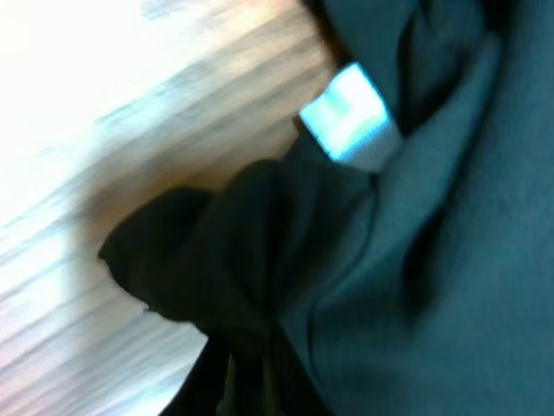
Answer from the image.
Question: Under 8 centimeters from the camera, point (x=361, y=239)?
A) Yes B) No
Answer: B) No

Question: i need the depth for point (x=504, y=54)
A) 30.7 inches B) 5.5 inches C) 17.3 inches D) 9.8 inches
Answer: B) 5.5 inches

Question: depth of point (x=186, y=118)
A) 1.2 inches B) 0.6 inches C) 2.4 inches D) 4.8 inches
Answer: D) 4.8 inches

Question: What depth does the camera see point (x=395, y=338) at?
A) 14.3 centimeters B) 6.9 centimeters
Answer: A) 14.3 centimeters

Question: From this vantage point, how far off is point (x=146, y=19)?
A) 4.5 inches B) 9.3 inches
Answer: A) 4.5 inches

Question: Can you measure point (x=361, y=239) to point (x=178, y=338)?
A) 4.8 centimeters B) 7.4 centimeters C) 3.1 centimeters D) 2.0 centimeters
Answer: B) 7.4 centimeters

